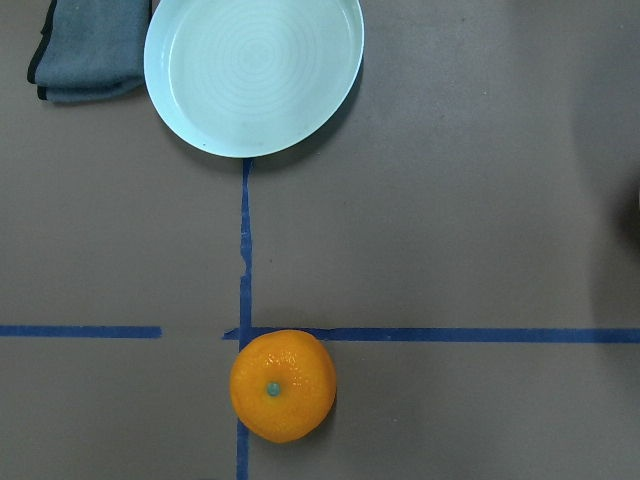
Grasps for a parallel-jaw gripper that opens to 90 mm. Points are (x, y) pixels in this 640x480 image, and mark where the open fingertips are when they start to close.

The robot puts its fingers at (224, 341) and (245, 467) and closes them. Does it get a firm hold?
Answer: No

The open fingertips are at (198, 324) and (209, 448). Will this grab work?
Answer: No

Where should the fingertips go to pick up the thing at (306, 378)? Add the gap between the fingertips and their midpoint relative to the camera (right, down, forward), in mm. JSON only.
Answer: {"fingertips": [[252, 328], [322, 435]], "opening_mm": 90, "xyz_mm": [-25, 102, 332]}

